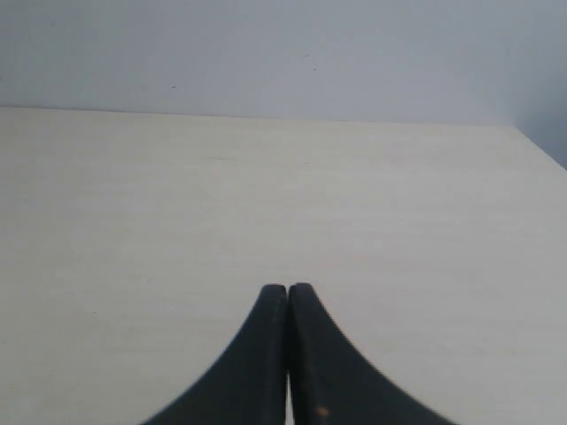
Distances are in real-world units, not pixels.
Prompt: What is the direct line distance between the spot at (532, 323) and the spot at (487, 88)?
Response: 16.6 in

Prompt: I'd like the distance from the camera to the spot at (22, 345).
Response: 12.2 in

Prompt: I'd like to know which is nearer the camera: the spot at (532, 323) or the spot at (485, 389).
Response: the spot at (485, 389)

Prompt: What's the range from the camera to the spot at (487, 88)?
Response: 26.4 in

